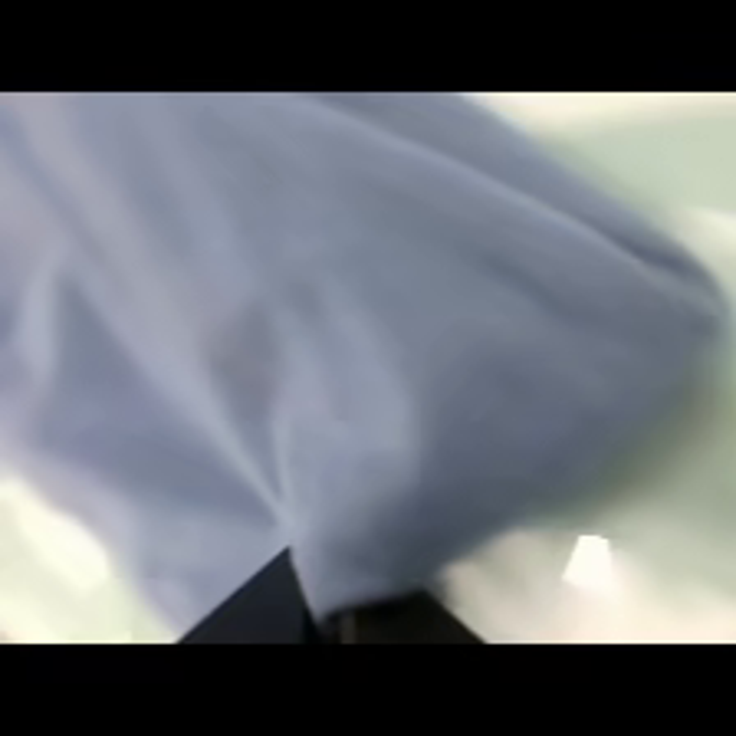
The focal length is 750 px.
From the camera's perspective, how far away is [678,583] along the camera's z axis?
5.71 inches

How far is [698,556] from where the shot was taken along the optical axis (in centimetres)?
14.0

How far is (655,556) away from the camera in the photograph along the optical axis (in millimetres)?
147

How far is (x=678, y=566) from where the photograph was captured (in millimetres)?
144

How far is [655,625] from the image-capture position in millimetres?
152

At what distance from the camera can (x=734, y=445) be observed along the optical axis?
0.423 feet
